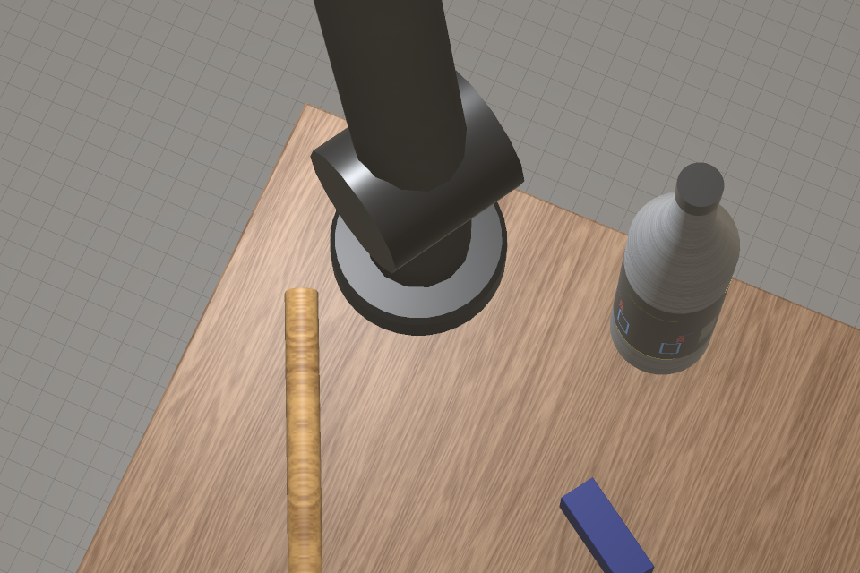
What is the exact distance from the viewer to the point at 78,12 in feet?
8.963

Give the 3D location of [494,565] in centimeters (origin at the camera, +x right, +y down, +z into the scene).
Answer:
(4.7, 20.1, 185.2)

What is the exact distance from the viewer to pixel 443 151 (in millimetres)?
1677

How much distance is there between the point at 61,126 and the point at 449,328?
910 millimetres

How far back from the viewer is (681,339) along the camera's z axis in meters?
1.814

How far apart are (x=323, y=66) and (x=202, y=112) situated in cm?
13.7

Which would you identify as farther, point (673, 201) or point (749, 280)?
point (749, 280)

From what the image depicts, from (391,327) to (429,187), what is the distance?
8.38 inches

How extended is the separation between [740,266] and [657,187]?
12.0 cm

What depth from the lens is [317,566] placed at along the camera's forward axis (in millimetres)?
1831

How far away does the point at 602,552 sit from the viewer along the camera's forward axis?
182.4 cm

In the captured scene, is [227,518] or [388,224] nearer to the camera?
[388,224]

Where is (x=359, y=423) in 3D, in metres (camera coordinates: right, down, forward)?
(-0.052, 0.101, 1.886)

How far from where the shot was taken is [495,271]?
1.886m

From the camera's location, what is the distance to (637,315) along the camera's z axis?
179.4 cm

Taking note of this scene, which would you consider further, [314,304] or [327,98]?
[327,98]

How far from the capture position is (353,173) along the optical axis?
1.702 metres

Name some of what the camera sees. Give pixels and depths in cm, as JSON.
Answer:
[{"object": "bottle", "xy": [675, 274], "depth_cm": 170.4}]
